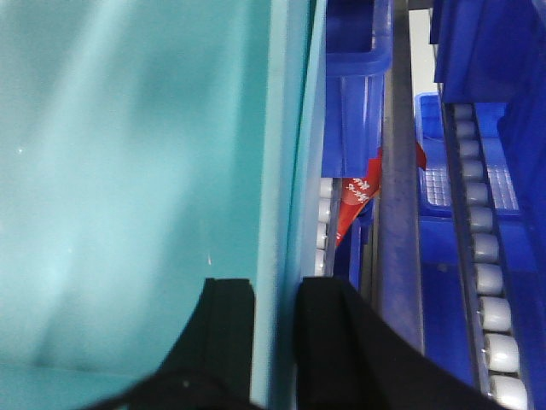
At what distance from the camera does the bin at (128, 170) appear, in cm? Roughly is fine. 22
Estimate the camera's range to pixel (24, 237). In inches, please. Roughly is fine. 9
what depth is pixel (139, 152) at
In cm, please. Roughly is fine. 22
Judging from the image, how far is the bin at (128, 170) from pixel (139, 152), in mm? 11
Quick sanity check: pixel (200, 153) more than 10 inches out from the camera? no
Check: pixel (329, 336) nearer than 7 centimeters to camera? no
